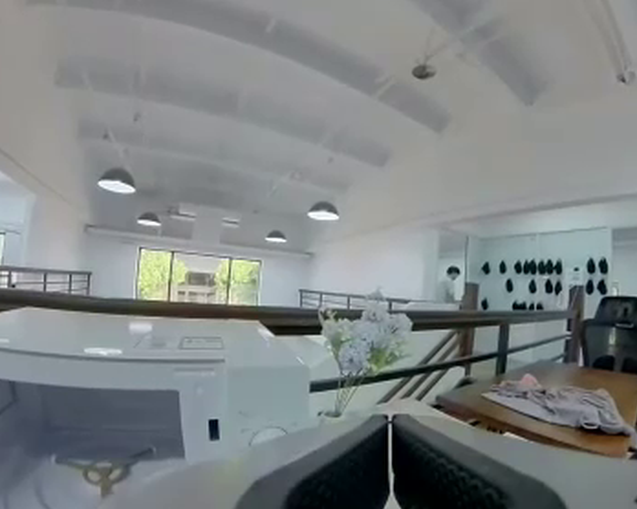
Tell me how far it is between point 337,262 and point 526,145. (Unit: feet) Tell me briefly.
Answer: Between point 337,262 and point 526,145, the distance is 14.2 ft.
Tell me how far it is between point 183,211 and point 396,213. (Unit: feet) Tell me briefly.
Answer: Between point 183,211 and point 396,213, the distance is 14.7 ft.
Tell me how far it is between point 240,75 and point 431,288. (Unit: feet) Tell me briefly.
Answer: Between point 240,75 and point 431,288, the distance is 13.8 ft.
